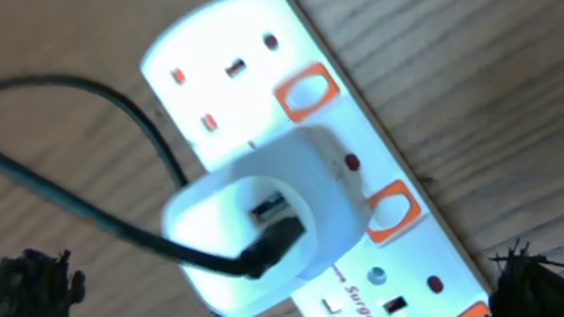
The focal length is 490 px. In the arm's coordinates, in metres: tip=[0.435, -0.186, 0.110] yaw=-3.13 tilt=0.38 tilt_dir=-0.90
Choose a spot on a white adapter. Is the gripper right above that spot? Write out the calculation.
White adapter: pixel (287, 179)
Where the gripper would land: (334, 185)
Gap right in the image ≈ -0.014 m
Gap up in the image ≈ 0.001 m
Image right, in the arm's axes = (cos(yaw), sin(yaw)) = (cos(-3.13), sin(-3.13)) = (-1.000, -0.012)
Image up, in the arm's axes = (-sin(yaw), cos(yaw)) = (0.012, -1.000)
Move = gap right · image right + gap up · image up = -0.014 · (-1.000, -0.012) + 0.001 · (0.012, -1.000) = (0.014, -0.001) m
New position = tip + move = (0.435, -0.186) + (0.014, -0.001) = (0.449, -0.187) m
Distance to move = √(0.014² + (-0.001)²) = 0.014 m
Lined up (within 0.02 m)? 0.014 < 0.02, so yes
